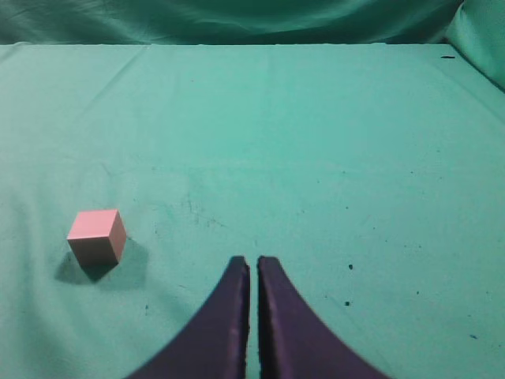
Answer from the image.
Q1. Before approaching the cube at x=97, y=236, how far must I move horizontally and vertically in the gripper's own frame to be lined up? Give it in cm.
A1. Left: 10.8 cm and down: 8.3 cm.

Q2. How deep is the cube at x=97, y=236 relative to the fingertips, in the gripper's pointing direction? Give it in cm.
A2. 14.0 cm.

